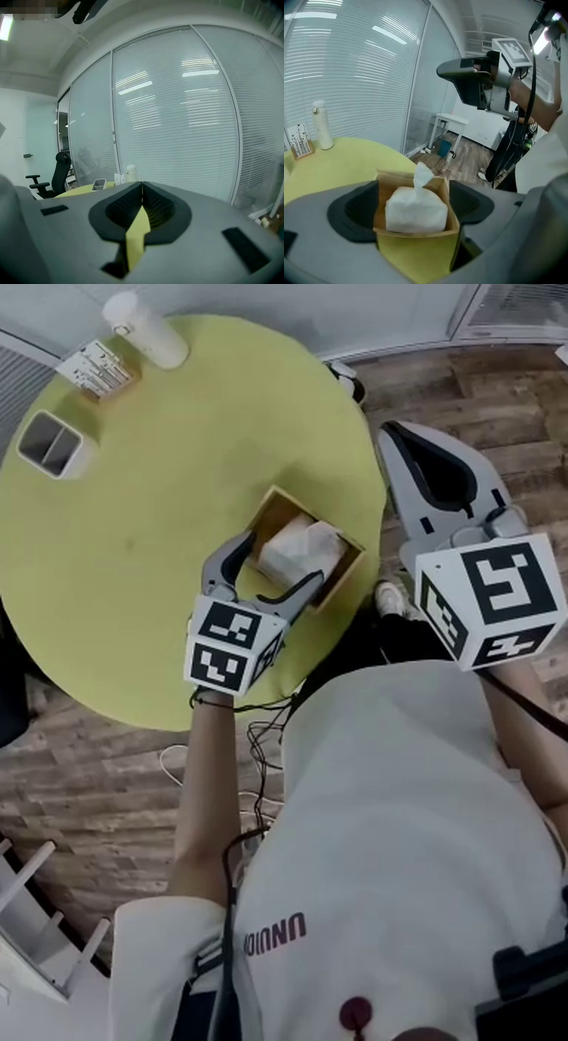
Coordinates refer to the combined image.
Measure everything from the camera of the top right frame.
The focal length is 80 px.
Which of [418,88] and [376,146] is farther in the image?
[418,88]

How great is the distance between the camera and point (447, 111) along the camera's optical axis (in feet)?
6.247

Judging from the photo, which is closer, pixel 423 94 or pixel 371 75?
pixel 371 75

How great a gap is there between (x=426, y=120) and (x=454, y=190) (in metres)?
1.201

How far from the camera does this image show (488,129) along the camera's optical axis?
2.103m

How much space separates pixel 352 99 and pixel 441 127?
174.1cm

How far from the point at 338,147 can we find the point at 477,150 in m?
2.506

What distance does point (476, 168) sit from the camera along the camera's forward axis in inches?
55.90

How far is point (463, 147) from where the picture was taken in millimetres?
1976

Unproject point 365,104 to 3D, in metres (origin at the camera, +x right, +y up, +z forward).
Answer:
(-0.372, 0.236, 0.410)

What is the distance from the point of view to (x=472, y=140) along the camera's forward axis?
2.416 meters

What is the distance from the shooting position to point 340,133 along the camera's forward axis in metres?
0.335

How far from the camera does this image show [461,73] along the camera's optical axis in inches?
4.76

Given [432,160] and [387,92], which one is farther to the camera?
[432,160]

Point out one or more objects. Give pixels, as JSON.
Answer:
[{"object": "white tissue pack", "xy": [416, 209]}, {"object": "small wooden box", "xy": [410, 233]}, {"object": "white bottle", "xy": [321, 125]}]

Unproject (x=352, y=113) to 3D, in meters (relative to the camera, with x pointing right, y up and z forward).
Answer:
(-0.425, 0.165, 0.359)

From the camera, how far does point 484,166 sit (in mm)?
1536

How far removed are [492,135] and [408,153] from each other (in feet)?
7.755
